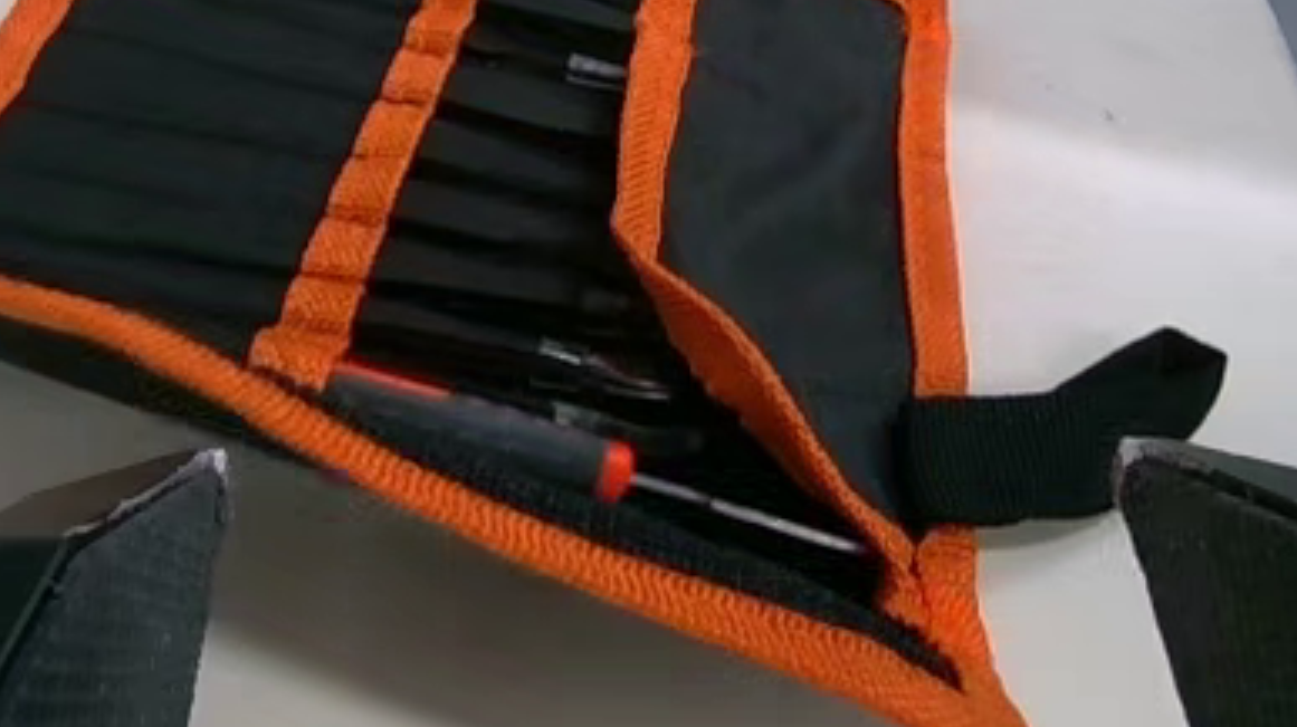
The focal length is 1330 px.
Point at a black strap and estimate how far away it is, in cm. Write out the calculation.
Location: (1050, 443)
Edge pixels: (1053, 391), (1087, 517)
Span in the image = √((1087 - 1053)² + (517 - 391)²) = 131 px
Physical span ≈ 1.9 cm
Depth = focal length · physical span / span in the image = 1330 · 1.9 / 131 = 19.3 cm
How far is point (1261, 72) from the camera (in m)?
0.293
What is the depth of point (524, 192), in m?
0.211
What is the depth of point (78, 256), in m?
0.187
